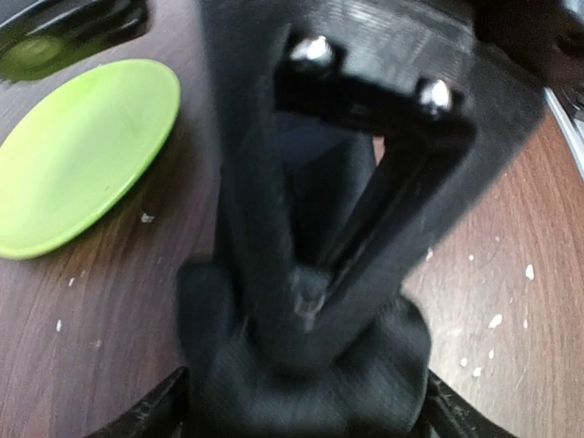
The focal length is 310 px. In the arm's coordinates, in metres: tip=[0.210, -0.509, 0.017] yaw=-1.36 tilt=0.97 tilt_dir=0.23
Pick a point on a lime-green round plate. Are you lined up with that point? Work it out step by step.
Lime-green round plate: at (84, 145)
Going straight down, the gripper lands at: (303, 387)
Gap right in the picture ~ -0.136 m
Gap up in the picture ~ 0.120 m
Picture right, in the arm's axes = (cos(yaw), sin(yaw)) = (cos(-1.36), sin(-1.36)) = (0.209, -0.978)
Picture up, in the arm's axes = (-sin(yaw), cos(yaw)) = (0.978, 0.209)
Move = gap right * picture right + gap up * picture up = -0.136 * (0.209, -0.978) + 0.120 * (0.978, 0.209) = (0.089, 0.158) m
Target = tip + move = (0.210, -0.509) + (0.089, 0.158) = (0.299, -0.351) m
Length of the move = sqrt(0.089**2 + 0.158**2) = 0.181 m
Lined up (within 0.02 m)? 0.181 >= 0.02, so no
